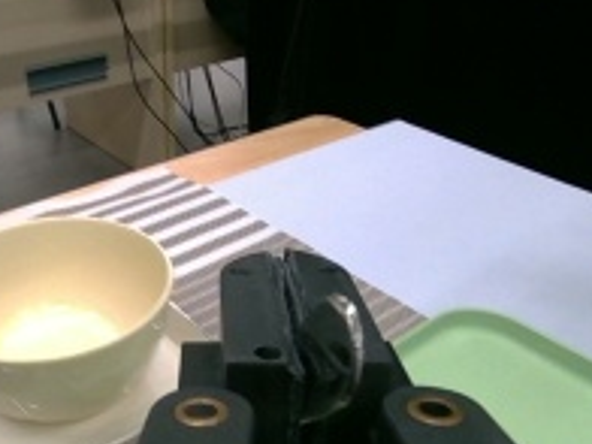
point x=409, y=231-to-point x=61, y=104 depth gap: 1.58 m
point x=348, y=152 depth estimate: 0.64 m
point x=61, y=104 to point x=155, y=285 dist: 1.94 m
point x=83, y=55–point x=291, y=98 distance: 0.51 m
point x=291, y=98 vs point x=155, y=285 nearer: Point x=155, y=285
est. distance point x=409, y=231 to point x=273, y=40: 1.17 m
